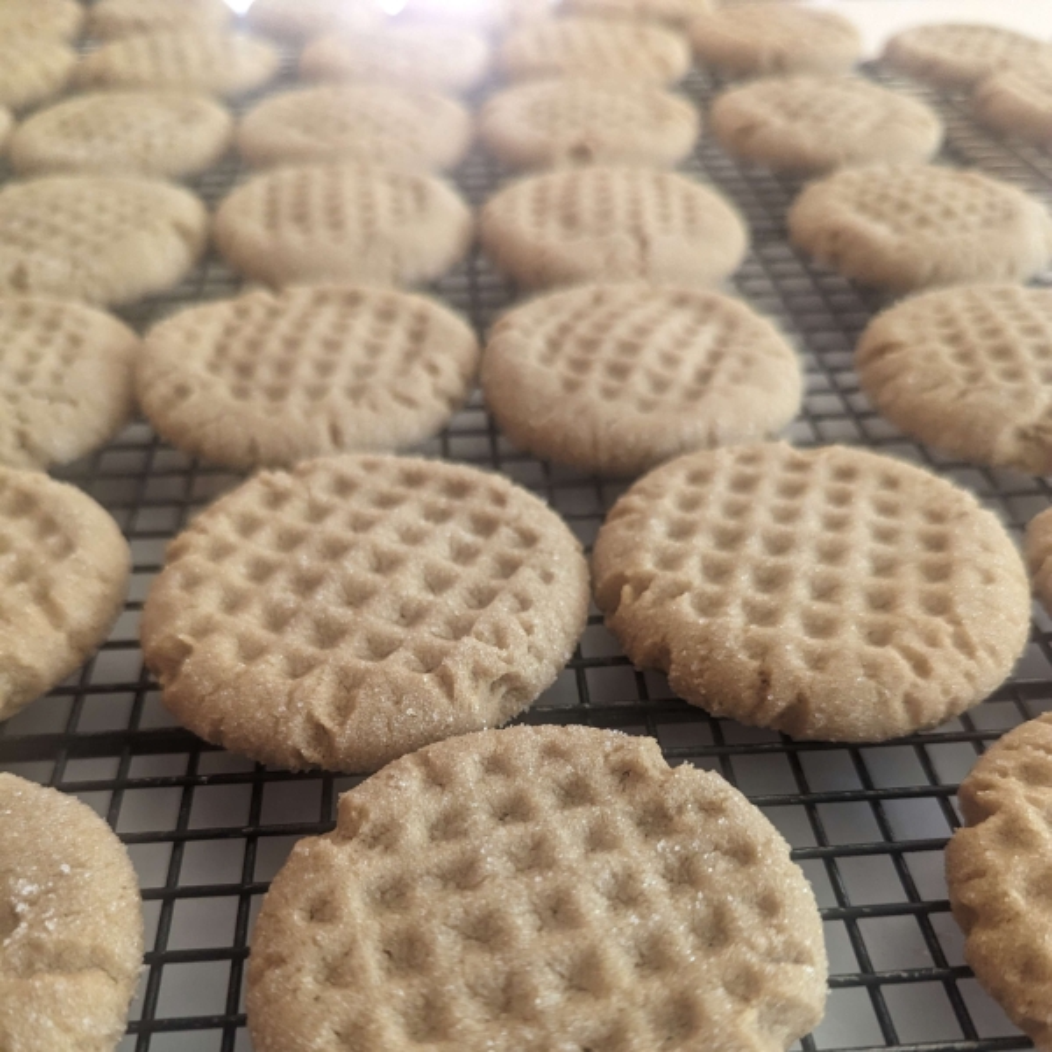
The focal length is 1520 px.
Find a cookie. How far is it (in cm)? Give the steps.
Position in the image: (363, 611)
Edges: (142, 646), (584, 572)
Size in the image = √((584 - 142)² + (646 - 572)²) = 448 px
Actual size ≈ 6.4 cm
Distance from the camera = focal length × actual size / size in the image = 1520 × 6.4 / 448 = 21.7 cm
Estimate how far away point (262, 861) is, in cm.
20.8
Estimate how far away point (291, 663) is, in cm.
21.1
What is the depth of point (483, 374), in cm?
27.0
